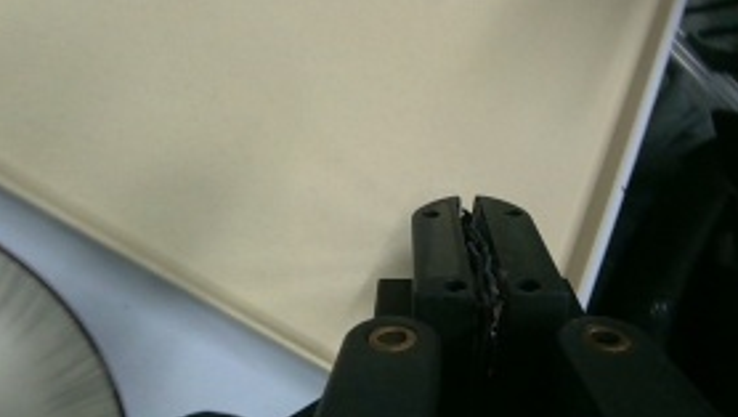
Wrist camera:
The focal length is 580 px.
From where this photo was taken, how far away is point (x=718, y=227)?
1: 30.7 cm 2: 15.2 cm

1

Let me know the depth of point (x=484, y=389).
1: 8.3 cm 2: 3.8 cm

1

What's the camera depth reading for point (x=606, y=232)?
1: 28.0 cm 2: 51.9 cm 3: 15.1 cm

1

camera to point (x=394, y=59) distance pls
1: 11.5 cm 2: 26.6 cm 3: 17.5 cm

2

Which is farther out, point (x=378, y=35) or point (x=481, y=343)?
1: point (x=481, y=343) 2: point (x=378, y=35)

2

